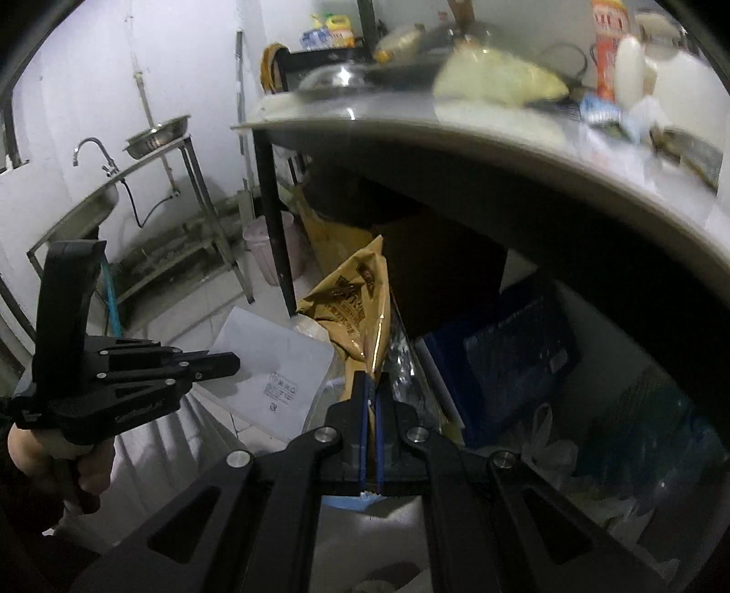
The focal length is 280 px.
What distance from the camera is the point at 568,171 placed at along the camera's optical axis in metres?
0.054

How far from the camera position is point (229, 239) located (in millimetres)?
1507

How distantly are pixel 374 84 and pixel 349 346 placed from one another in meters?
0.611

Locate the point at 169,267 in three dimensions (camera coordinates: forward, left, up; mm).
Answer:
(1194, 1062, 200)

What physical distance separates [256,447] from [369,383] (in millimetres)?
764

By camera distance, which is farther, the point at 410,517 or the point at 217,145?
the point at 217,145

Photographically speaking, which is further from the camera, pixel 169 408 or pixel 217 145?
pixel 217 145

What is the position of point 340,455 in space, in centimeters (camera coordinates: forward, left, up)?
(7.4, 0.9, -4.5)

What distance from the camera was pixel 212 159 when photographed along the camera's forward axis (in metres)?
1.178

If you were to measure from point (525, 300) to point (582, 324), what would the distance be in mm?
139

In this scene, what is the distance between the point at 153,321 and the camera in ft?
3.774

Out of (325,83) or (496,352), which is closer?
(496,352)

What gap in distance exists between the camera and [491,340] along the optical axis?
36.3 centimetres

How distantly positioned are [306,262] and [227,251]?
39.8cm

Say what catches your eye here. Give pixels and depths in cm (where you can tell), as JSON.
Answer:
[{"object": "white sheet", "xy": [274, 365]}, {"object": "crumpled brown snack bag", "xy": [361, 310], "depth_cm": 14.2}]

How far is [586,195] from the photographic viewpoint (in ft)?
0.170

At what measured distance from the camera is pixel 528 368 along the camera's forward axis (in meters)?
0.362

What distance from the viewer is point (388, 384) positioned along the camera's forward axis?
10.8cm
